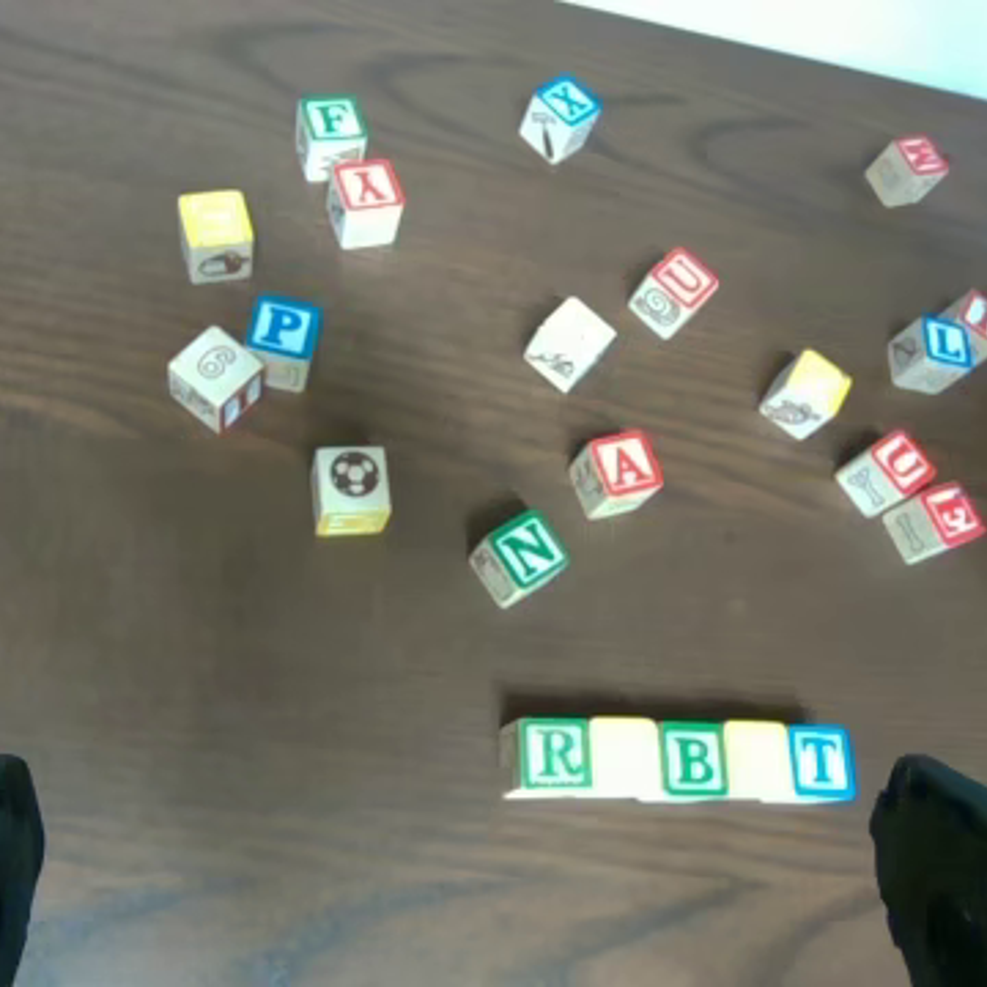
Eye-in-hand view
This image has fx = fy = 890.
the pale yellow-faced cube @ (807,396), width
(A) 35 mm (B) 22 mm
A
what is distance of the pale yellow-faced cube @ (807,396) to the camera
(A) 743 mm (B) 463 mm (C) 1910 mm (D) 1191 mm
B
